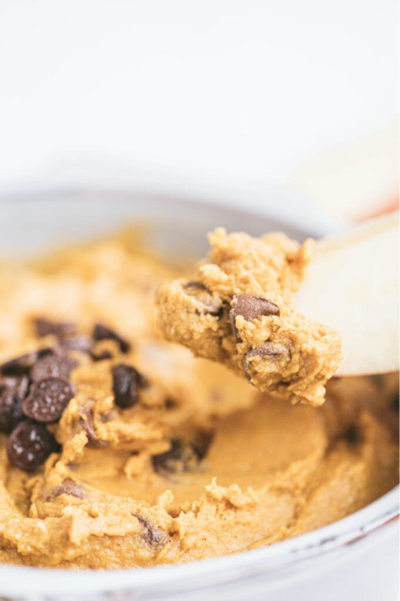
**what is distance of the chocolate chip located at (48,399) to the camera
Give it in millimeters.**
186 millimeters.

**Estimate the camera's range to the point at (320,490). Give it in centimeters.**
18.5 centimeters.

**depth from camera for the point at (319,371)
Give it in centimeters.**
16.9 centimeters.

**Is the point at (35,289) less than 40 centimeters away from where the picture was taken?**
Yes.

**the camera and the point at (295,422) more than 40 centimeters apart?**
No.

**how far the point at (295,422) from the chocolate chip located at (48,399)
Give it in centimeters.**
5.3 centimeters.

